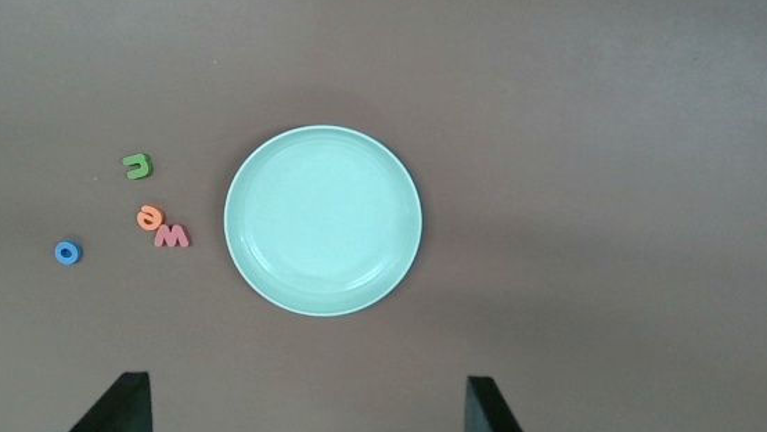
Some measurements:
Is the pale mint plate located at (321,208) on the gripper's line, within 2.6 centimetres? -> yes
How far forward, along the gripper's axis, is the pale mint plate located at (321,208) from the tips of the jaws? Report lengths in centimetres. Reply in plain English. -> Counting only the direction the gripper points, the pale mint plate located at (321,208) is ahead of the jaw tips by 39.7 centimetres.
